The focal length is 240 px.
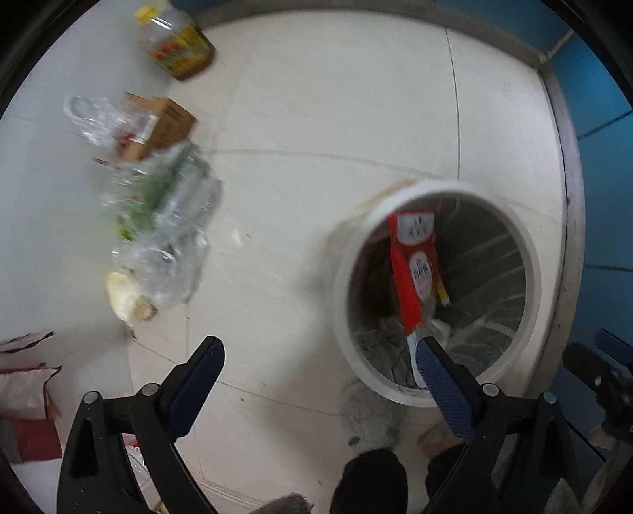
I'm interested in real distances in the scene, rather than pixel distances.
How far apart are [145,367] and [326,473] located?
0.67 m

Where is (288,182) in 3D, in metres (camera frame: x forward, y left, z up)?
(0.496, 0.062, 0.185)

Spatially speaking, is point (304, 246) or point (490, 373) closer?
point (490, 373)

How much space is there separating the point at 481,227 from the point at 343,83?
47.3cm

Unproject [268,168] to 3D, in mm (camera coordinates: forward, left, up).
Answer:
(500, 109, 224)

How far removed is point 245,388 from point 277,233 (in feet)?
1.30

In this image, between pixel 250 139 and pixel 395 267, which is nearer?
pixel 395 267

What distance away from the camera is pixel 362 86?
0.45m

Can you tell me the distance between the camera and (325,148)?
48.0 cm

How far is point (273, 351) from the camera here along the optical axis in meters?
0.53

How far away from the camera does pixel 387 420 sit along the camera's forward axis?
0.47m

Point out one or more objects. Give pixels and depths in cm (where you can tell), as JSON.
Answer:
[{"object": "pale tiled floor", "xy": [317, 99], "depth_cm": 47.3}, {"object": "white bin", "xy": [532, 253]}, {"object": "oil bottle", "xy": [178, 48]}, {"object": "red packet", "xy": [414, 261], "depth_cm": 26.5}, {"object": "cardboard box", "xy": [164, 123], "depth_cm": 42.1}]

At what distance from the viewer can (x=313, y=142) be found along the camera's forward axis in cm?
48.2

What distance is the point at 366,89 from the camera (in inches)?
17.87

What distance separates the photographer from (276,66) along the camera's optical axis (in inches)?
18.84

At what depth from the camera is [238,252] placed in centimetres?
52.2

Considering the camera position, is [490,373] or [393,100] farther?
[393,100]

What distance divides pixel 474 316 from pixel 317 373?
1.184 feet
